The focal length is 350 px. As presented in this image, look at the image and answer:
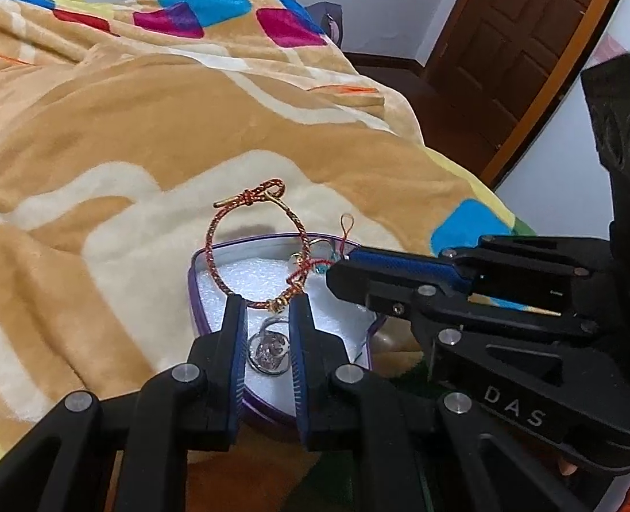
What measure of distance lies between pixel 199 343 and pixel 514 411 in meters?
0.090

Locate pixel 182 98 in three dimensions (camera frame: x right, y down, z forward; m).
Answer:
(-0.094, -0.113, 0.224)

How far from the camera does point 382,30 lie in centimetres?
163.9

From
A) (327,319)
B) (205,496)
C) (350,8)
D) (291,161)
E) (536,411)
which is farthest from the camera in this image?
(350,8)

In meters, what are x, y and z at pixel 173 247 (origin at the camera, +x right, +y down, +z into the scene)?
(-0.080, -0.004, 0.188)

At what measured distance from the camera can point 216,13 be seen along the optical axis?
1.633 ft

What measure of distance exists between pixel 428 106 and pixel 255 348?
196.0 centimetres

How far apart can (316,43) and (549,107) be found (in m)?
0.842

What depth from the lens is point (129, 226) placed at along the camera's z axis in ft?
0.596

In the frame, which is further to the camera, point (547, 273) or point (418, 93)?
point (418, 93)

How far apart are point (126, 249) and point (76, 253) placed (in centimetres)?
2.9

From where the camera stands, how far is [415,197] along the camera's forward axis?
0.276 metres

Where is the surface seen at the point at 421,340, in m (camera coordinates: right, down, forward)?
(0.036, 0.028, 0.111)

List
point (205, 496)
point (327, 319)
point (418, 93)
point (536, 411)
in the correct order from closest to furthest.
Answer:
point (536, 411)
point (205, 496)
point (327, 319)
point (418, 93)

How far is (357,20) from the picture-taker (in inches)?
59.46

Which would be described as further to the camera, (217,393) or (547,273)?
(547,273)

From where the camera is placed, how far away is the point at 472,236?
27.3 cm

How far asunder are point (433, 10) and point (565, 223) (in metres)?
1.502

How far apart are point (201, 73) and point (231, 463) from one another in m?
0.272

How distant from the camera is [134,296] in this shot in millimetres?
161

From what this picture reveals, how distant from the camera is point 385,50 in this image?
1788 millimetres

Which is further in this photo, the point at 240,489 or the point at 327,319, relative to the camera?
the point at 327,319

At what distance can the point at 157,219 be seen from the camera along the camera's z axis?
19.1cm
